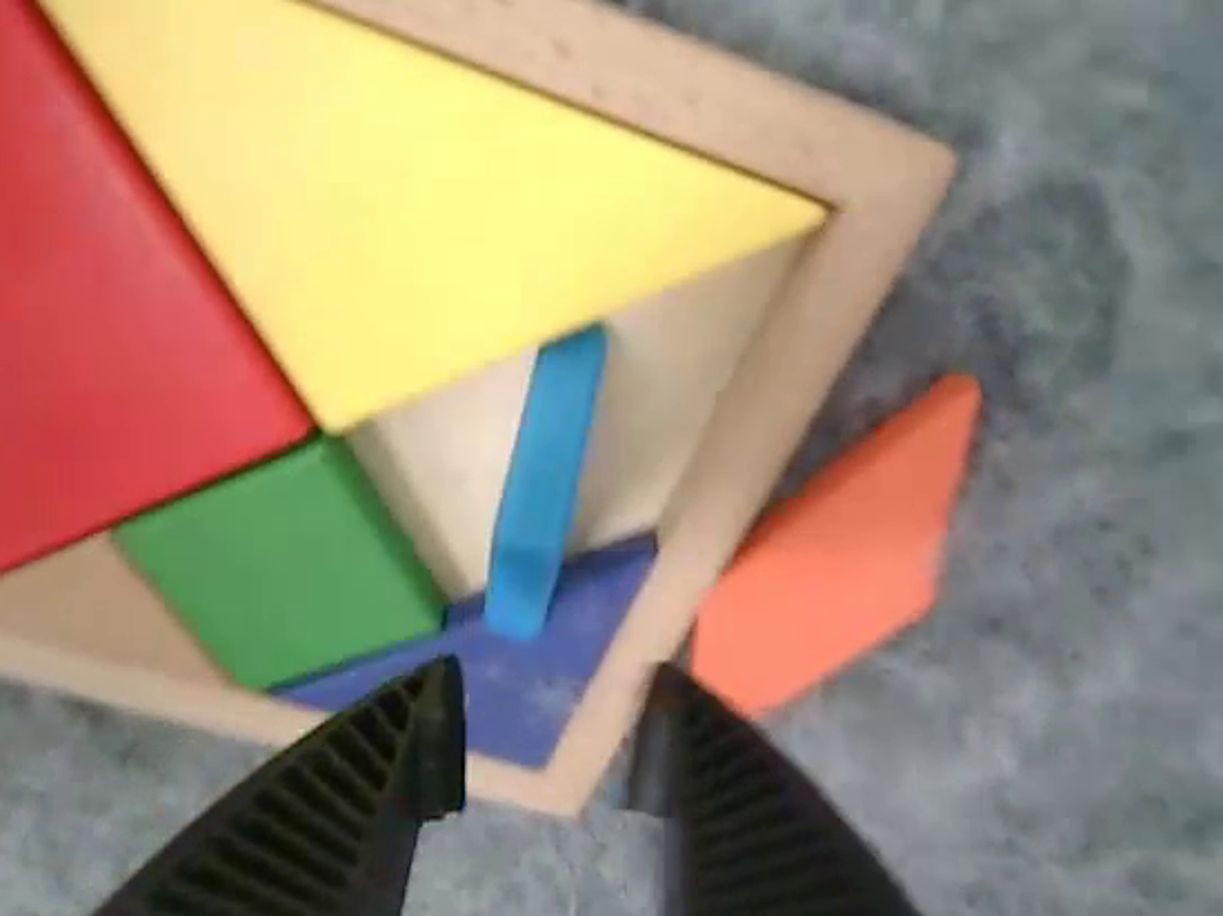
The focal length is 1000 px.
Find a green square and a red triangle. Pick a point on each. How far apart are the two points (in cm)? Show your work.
Green square: at (279, 559), depth ≈ 14.7 cm
Red triangle: at (65, 359), depth ≈ 13.0 cm
Offset across the image ≈ 3.5 cm
Depth offset = 14.7 − 13.0 = 1.7 cm
Straight-line distance = √(offset across the image² + depth offset²) = √(3.5² + 1.7²) = 3.9 cm
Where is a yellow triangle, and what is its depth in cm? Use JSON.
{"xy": [412, 212], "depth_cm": 11.9}
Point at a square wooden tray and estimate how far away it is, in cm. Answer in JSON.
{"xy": [854, 247], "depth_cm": 12.2}
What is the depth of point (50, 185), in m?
0.117
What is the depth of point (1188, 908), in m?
0.203
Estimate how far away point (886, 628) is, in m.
0.154
